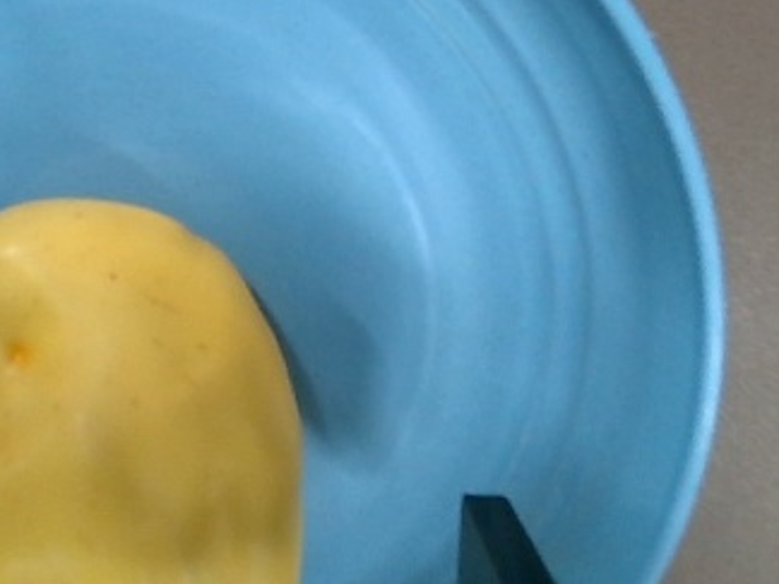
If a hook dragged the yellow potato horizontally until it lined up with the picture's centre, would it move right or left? right
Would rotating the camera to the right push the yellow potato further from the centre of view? yes
